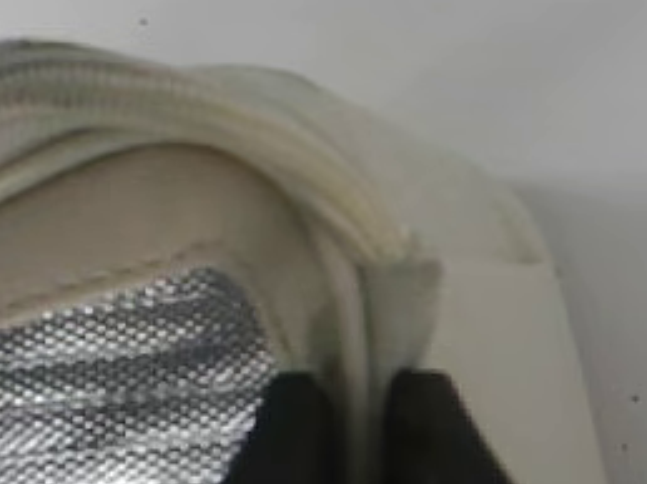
From where the picture was taken, the point at column 332, row 430 is about 11 cm away.
The camera is separated from the point at column 467, row 477 by 10 cm.
The distance from the camera to the point at column 595, row 151 is 26 cm.
The point at column 550, row 13 has a depth from the camera of 27 cm.
Seen from the camera, the point at column 475, row 136 lies at a depth of 27 cm.
Seen from the camera, the point at column 593, row 139 lies at a depth of 26 cm.
Looking through the camera, the point at column 618, row 445 is about 25 cm away.
